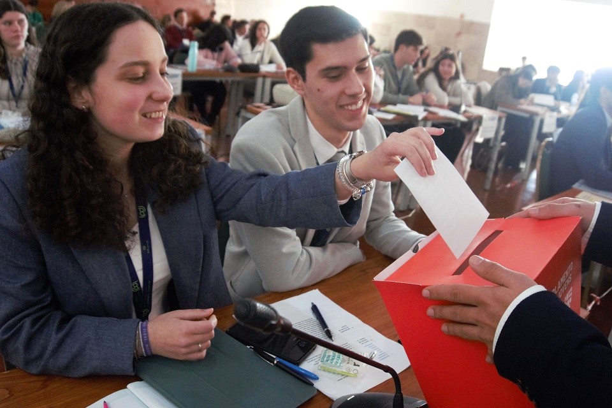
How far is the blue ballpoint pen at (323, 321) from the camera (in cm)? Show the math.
Opposite edges: (311, 303), (332, 340)
Actual span across the view ≈ 10.3 cm
Span in pixels = √((332 - 311)² + (340 - 303)²) = 43 px
Focal length ≈ 500 px
Distance = focal length · actual span / span in pixels = 500 · 10.3 / 43 = 119.8 cm
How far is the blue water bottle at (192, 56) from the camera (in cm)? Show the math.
Opposite edges: (193, 40), (191, 71)
Actual span across the view ≈ 36.7 cm
Span in pixels = √((193 - 191)² + (71 - 40)²) = 31 px
Distance = focal length · actual span / span in pixels = 500 · 36.7 / 31 = 591.9 cm
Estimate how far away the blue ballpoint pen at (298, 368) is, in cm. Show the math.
Opposite edges: (275, 358), (318, 379)
Actual span across the view ≈ 9.8 cm
Span in pixels = √((318 - 275)² + (379 - 358)²) = 48 px
Distance = focal length · actual span / span in pixels = 500 · 9.8 / 48 = 102.1 cm
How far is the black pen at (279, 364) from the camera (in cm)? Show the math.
Opposite edges: (248, 346), (317, 378)
Actual span across the view ≈ 15.7 cm
Span in pixels = √((317 - 248)² + (378 - 346)²) = 76 px
Distance = focal length · actual span / span in pixels = 500 · 15.7 / 76 = 103.3 cm
